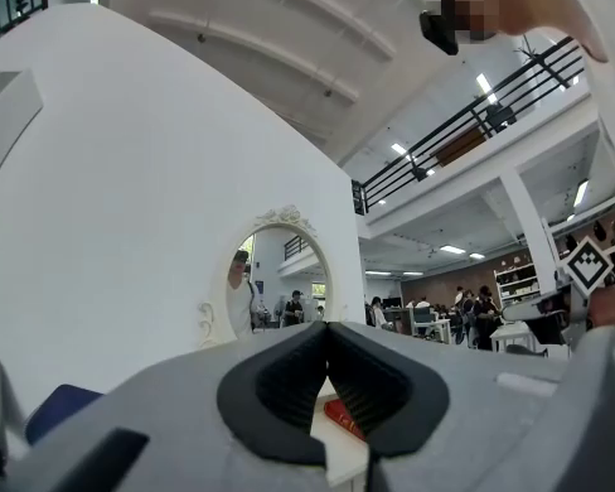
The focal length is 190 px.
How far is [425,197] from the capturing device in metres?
2.542

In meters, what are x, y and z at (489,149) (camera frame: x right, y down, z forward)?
(2.209, -1.145, 1.536)

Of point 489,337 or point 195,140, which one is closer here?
point 195,140

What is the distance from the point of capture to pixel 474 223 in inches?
134.85

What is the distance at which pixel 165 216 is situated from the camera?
634mm

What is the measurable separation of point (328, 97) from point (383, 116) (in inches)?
67.07

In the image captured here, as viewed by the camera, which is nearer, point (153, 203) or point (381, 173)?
point (153, 203)

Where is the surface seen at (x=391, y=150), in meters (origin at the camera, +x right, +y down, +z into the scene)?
(2.550, -2.915, 5.043)

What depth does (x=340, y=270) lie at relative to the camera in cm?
96.5

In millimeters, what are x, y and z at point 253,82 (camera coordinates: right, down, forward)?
(-1468, -4130, 3808)

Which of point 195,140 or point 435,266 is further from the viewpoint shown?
point 435,266

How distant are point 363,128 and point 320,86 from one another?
5.230 feet

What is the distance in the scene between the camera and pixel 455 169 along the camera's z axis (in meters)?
2.001

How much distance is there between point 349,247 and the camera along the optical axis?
41.90 inches

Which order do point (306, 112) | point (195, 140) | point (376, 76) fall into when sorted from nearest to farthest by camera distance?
point (195, 140) → point (376, 76) → point (306, 112)

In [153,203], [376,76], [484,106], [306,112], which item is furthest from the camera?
[306,112]

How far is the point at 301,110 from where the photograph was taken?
15.174 ft

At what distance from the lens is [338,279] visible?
3.068ft

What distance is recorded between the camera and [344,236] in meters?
1.071

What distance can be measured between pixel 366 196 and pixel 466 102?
153.81 inches

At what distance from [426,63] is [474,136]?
2.314 m

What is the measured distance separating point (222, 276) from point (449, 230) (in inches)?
186.97

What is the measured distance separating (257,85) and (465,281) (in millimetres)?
8789
